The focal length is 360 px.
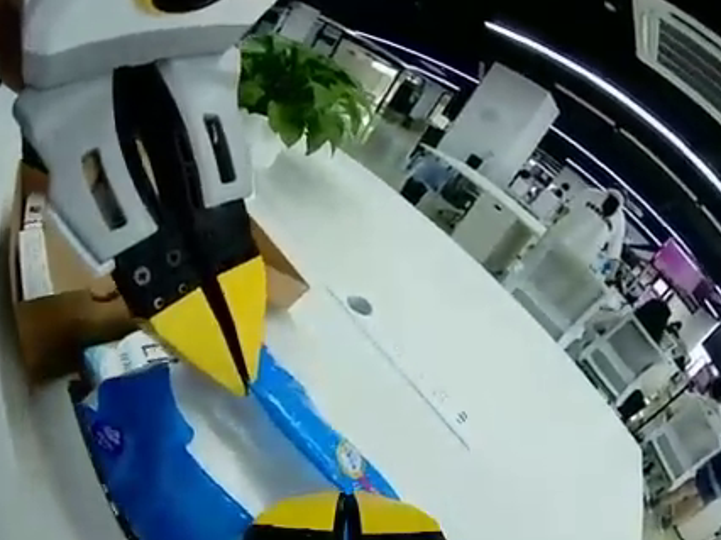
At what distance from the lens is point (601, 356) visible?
204.2 centimetres

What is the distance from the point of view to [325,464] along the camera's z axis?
11.8 centimetres

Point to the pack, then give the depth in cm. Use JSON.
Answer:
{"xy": [176, 484], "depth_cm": 9.9}

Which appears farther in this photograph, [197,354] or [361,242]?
[361,242]

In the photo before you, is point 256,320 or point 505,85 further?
point 505,85

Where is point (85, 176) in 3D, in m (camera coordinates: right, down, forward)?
(-0.077, -0.030, 0.078)

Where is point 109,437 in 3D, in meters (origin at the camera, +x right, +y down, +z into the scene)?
(-0.099, 0.062, 0.103)

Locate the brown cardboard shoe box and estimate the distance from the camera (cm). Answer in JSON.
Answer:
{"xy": [58, 320], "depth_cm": 18.8}

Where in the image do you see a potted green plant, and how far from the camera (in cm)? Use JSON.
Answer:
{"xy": [307, 92], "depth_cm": 63.6}

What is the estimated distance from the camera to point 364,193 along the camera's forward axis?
3.165 feet

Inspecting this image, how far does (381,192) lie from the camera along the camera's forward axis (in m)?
1.06

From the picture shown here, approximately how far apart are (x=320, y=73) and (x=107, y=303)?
23.37 inches

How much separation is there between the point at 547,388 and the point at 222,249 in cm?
69.8

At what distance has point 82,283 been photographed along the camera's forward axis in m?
0.29

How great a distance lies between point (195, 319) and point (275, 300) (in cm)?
27.7

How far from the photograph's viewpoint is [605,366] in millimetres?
2029

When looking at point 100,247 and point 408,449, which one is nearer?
point 100,247

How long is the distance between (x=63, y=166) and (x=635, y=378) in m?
2.82

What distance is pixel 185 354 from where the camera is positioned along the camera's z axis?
0.10m

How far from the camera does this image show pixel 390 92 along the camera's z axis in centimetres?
593.1
